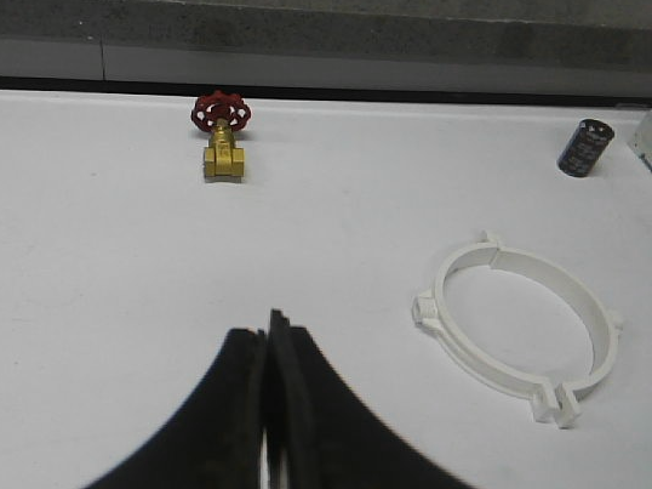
Operator: From where this photo was taken, how far away is the small black cylinder?
Robot: 52.0cm.
Operator: For a 6.8cm opening, is the small black cylinder narrow enough?
Robot: Yes.
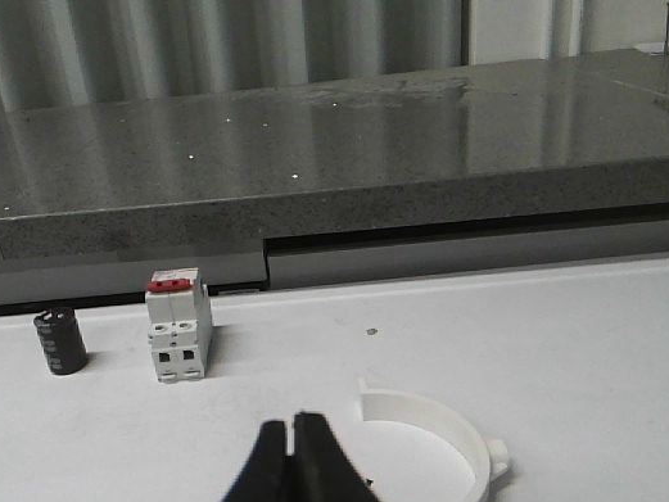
Operator: From where this photo was taken, how far away is the small black cylinder?
Robot: 47.8cm.
